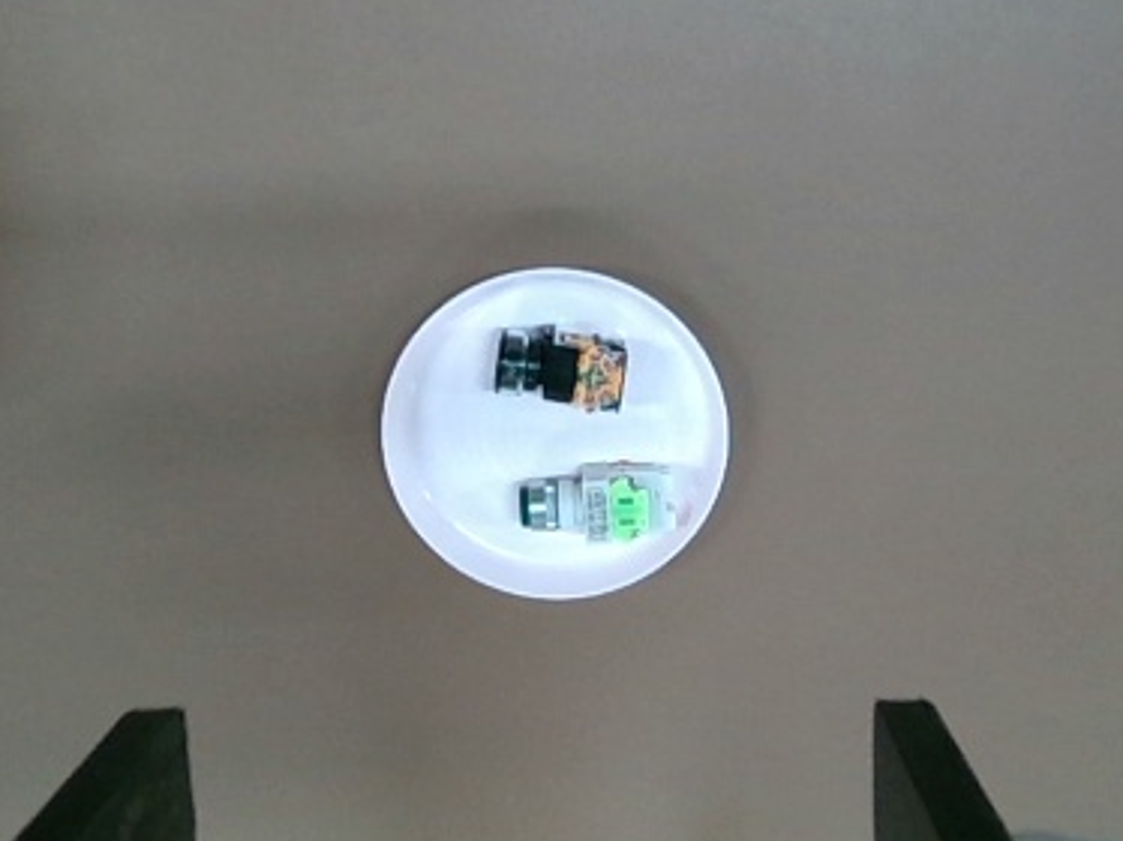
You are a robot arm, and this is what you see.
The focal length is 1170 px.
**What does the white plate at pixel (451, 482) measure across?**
about 18.6 centimeters

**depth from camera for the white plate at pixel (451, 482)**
about 63.8 centimeters

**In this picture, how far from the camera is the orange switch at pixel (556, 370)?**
about 60.7 centimeters

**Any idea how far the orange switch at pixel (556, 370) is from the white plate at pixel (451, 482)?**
about 9.2 centimeters

